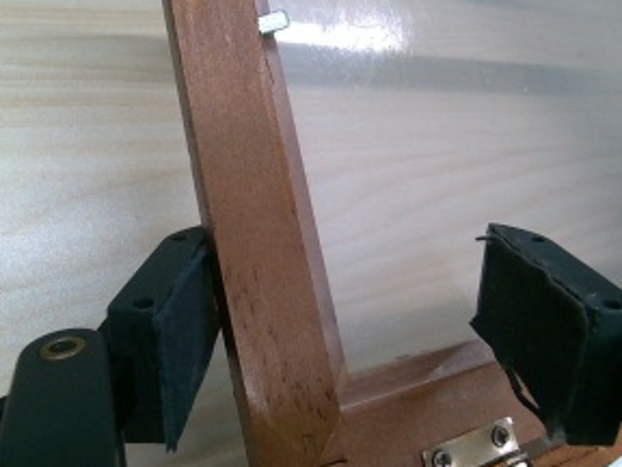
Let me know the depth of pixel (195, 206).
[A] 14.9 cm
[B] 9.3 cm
A

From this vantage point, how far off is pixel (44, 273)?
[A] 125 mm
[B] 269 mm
A

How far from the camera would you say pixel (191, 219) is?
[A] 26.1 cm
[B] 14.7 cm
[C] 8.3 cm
B

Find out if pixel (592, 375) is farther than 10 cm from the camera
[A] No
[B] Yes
A

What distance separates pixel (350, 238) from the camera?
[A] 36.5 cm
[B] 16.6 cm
B

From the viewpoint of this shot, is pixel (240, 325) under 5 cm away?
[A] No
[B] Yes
A

